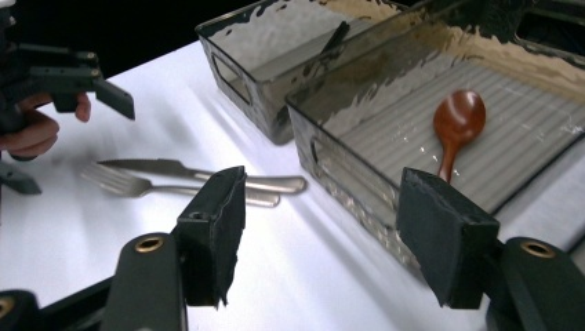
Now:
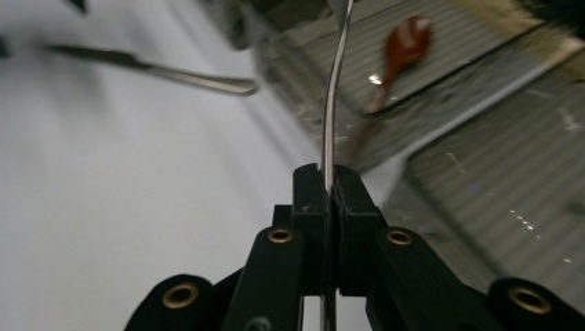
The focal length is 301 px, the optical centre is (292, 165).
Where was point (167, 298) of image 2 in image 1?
on the gripper
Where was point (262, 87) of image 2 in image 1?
[311, 183]
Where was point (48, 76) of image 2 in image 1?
[100, 192]
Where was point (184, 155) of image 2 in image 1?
[238, 270]
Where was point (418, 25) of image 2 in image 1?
[468, 99]
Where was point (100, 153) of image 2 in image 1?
hidden
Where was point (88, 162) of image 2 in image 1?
hidden
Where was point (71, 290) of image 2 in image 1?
out of view
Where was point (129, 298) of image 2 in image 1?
out of view
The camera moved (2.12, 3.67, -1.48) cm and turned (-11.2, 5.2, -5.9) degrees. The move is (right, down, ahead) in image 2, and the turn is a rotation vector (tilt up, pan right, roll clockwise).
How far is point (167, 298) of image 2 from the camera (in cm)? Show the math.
Match in image 1: it moves with the camera, so can't triangulate
Depth ≈ 5.5 cm
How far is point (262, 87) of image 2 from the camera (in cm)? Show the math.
Match in image 1: (311, 183)
Lens distortion: small
With the camera's turn undone = (311, 183) rotated by (11.2, -5.2, 5.9) degrees = (285, 124)
Shift in y = 124 − 87 = 37 px
Pixels from centre = 124 − 165 = -41 px
Depth = (focal length × move down − pixels from centre × move ahead) / shift = (301 × 3.67 − (-41) × (-1.48)) / 37 = (1104.67 − 60.68) / 37 = 1043.99 / 37 = 28.2 cm
